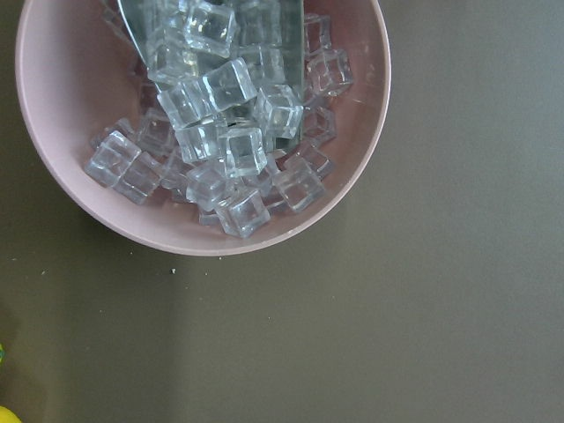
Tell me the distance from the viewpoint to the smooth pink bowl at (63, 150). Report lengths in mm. around 232 mm
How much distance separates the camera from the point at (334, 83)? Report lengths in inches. around 10.4 in
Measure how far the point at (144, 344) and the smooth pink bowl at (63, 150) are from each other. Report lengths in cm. around 16.8 cm
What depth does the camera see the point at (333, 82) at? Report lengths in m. around 0.264 m
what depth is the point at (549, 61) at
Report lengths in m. around 0.332 m
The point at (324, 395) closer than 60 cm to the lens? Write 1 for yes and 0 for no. 1
